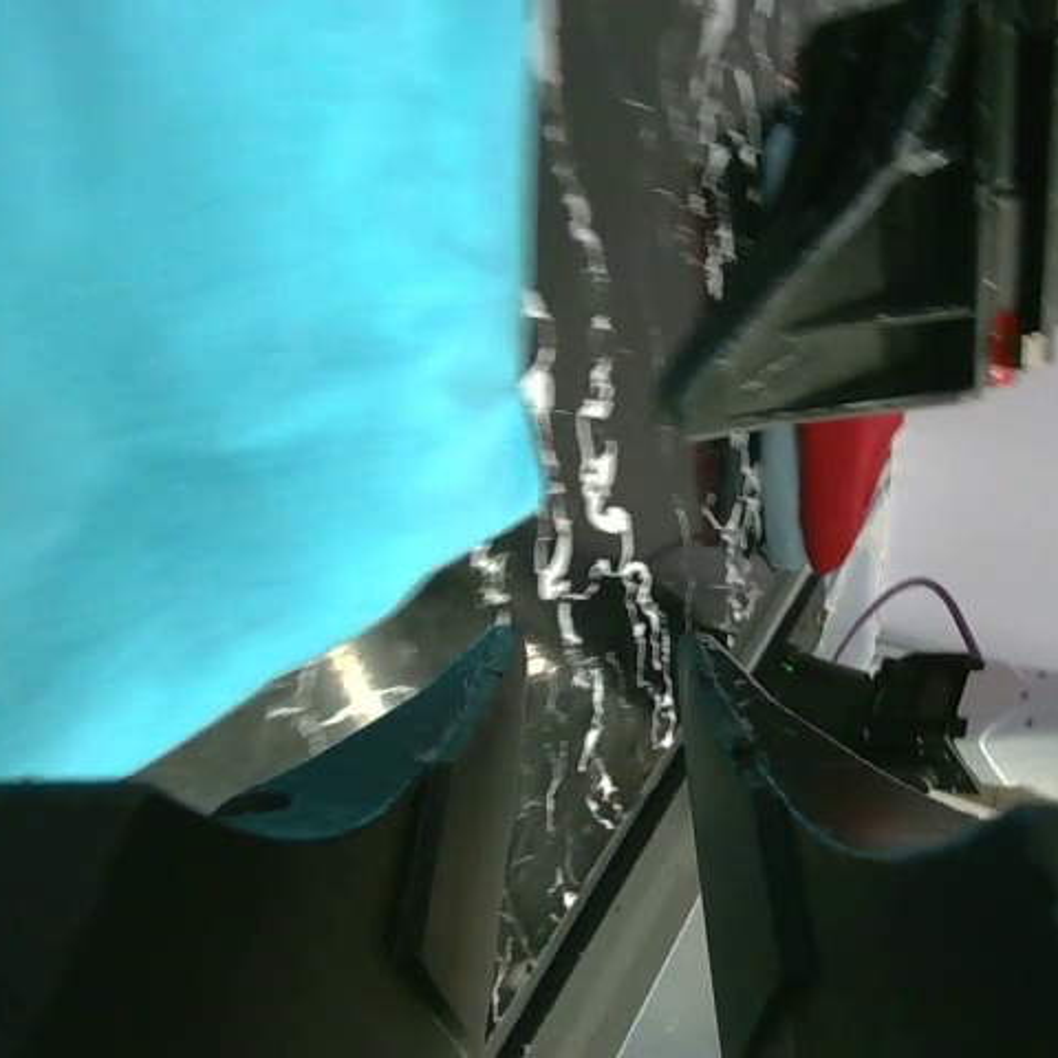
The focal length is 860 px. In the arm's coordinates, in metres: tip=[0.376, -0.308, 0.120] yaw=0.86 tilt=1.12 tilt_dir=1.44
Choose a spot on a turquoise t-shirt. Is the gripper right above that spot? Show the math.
Turquoise t-shirt: pixel (219, 232)
Going straight down, the gripper lands at: (264, 553)
Offset right in the image ≈ -0.004 m
Offset up in the image ≈ 0.067 m
Image right, in the arm's axes = (cos(yaw), sin(yaw)) = (cos(0.86), sin(0.86)) = (0.652, 0.758)
Image up, in the arm's axes = (-sin(yaw), cos(yaw)) = (-0.758, 0.652)
Move = offset right × image right + offset up × image up = -0.004 × (0.652, 0.758) + 0.067 × (-0.758, 0.652) = (-0.053, 0.041) m
Goal = tip + move = (0.376, -0.308) + (-0.053, 0.041) = (0.323, -0.267) m
Distance to move = √((-0.053)² + 0.041²) = 0.067 m
Lined up (within 0.02 m)? 0.067 ≥ 0.02, so no
